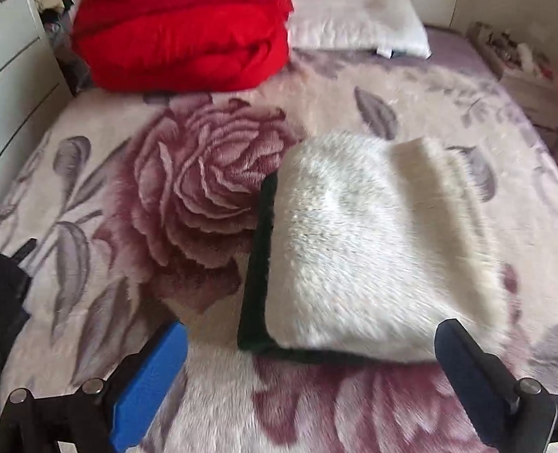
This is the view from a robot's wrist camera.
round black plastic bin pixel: not in view
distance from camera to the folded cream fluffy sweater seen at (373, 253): 34.5 centimeters
